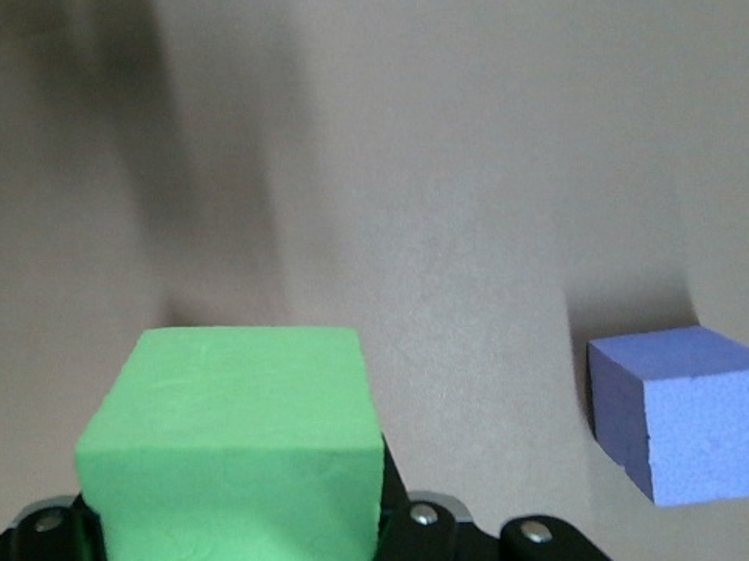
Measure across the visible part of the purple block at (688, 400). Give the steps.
Real span ~ 8.5 cm
Endpoints: (683, 328), (695, 502)
Span in pixels = sqrt((695 - 683)**2 + (502 - 328)**2) = 174 px
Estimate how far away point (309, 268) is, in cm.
31.8
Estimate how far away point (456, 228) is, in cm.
31.1
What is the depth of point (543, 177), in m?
0.305
